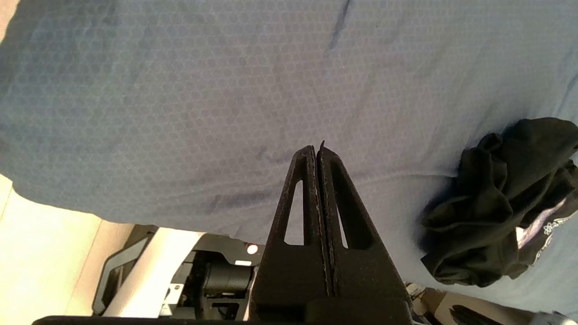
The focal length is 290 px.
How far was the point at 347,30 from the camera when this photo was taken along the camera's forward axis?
238mm

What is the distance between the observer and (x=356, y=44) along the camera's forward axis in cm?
24.1

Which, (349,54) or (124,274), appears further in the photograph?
(124,274)

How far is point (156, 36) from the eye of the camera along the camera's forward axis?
0.681ft

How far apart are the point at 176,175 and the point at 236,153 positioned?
0.056m

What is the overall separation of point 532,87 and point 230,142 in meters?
0.367

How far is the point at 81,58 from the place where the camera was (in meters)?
0.206

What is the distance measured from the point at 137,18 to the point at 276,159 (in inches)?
6.02

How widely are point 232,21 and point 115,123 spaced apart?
0.119 m

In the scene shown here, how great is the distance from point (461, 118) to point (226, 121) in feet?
0.848

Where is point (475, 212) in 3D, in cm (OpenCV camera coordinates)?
(23.0, 5.4, 35.0)

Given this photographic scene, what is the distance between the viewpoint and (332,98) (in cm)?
26.3

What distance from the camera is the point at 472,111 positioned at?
324 millimetres

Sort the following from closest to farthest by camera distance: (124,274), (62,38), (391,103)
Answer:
(62,38) < (391,103) < (124,274)

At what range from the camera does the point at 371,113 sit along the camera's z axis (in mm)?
278

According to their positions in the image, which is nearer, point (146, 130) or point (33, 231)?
point (146, 130)

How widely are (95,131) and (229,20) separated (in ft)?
0.438

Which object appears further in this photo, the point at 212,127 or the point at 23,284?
the point at 23,284

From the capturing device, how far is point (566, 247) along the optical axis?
57.0 cm

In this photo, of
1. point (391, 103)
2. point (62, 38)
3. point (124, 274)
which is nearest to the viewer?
point (62, 38)

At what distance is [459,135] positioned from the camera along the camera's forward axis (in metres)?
0.331

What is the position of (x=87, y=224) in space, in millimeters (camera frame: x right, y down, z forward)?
(-543, 153, 796)

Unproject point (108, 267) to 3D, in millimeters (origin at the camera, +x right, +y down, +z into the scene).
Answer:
(-396, 222, 648)
